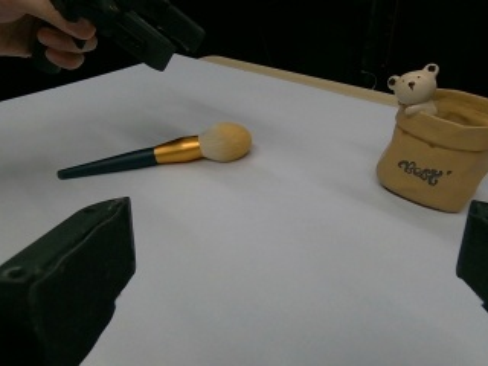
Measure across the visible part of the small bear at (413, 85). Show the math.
Physical size ~ 2.8 cm
Edges: (412, 71), (415, 111)
Size in the image = sqrt((415 - 412)**2 + (111 - 71)**2) = 40 px
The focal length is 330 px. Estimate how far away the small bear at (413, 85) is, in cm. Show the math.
Distance from the camera = focal length * physical size / size in the image = 330 * 2.8 / 40 = 23.1 cm
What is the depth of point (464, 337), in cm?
18.0
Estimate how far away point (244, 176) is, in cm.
31.6
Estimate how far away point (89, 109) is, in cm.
46.6
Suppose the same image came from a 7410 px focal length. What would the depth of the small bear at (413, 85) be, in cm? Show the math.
Distance from the camera = focal length * physical size / size in the image = 7410 * 2.8 / 40 = 518.7 cm
